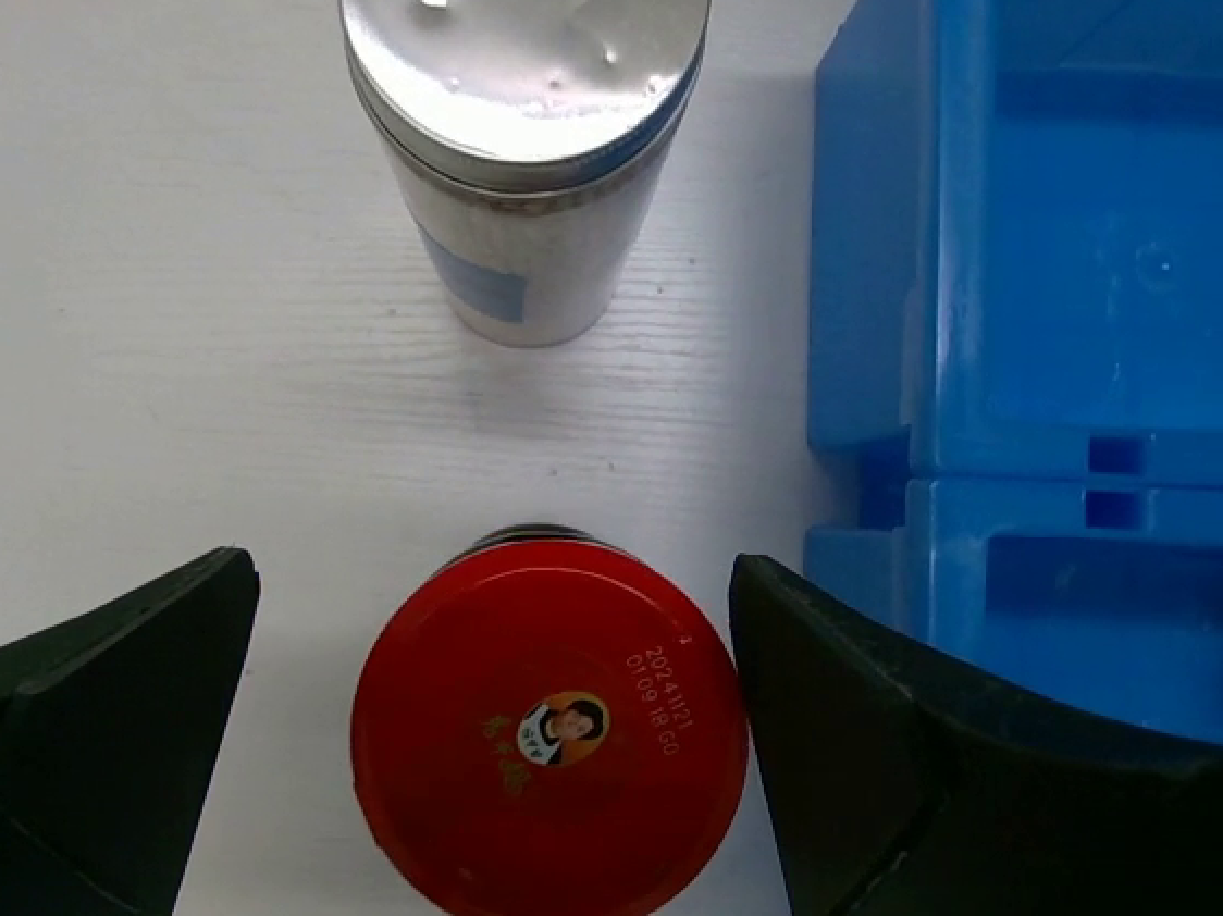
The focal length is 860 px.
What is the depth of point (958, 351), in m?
0.164
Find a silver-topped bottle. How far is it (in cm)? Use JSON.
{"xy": [523, 77], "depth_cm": 12.7}
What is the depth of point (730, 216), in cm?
27.6
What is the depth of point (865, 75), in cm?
22.7
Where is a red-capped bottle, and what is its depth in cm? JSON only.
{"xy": [551, 769], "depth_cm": 13.8}
